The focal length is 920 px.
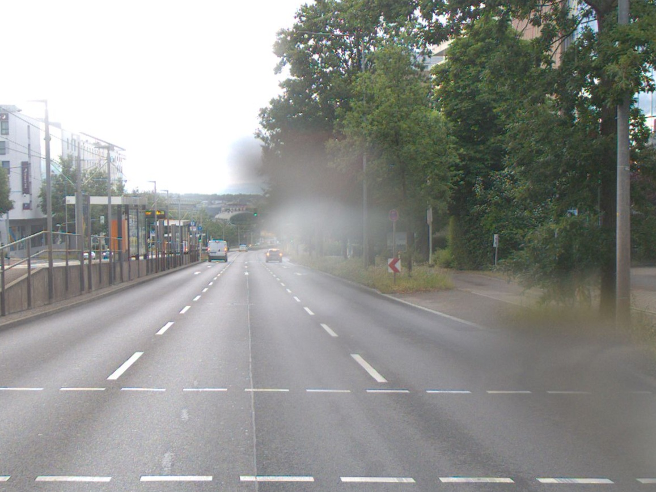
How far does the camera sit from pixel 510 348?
50.0ft

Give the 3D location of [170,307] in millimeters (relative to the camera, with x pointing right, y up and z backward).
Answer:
(-4339, -1620, -25084)

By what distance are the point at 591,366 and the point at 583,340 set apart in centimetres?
181

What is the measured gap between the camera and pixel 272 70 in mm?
47024

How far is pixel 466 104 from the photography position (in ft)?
160

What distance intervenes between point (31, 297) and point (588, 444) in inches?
657

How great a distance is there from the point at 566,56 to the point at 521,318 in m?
4.96

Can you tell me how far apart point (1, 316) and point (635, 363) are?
12.9 m

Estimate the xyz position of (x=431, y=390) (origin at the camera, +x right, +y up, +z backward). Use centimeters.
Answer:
(117, -157, -1052)

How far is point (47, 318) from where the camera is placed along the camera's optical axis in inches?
804

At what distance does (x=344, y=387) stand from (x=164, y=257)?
158 ft

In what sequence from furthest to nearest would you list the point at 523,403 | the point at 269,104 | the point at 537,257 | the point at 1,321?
the point at 269,104 → the point at 1,321 → the point at 537,257 → the point at 523,403

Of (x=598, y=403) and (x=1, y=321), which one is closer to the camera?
(x=598, y=403)

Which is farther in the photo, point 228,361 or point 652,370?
point 228,361

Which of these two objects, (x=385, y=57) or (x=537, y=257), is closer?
(x=537, y=257)

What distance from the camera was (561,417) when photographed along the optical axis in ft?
29.3

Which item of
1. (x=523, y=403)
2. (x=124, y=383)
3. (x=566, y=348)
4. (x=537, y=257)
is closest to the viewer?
(x=523, y=403)

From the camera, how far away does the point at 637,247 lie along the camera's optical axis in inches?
634

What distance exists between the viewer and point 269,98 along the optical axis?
1758 inches

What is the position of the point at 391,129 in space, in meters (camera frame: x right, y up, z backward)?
(2.43, 4.27, -35.50)

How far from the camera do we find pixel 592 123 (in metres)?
16.7

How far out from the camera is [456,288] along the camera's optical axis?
3622 centimetres

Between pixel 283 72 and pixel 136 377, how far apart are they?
37296 mm
